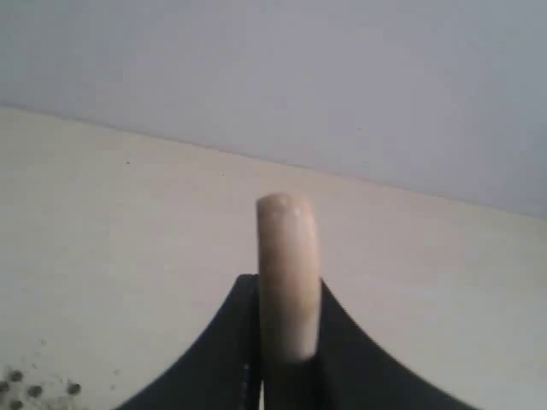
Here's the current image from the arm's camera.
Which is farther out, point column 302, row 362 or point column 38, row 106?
Point column 38, row 106
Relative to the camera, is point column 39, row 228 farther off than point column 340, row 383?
Yes
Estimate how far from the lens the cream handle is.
3.1 inches
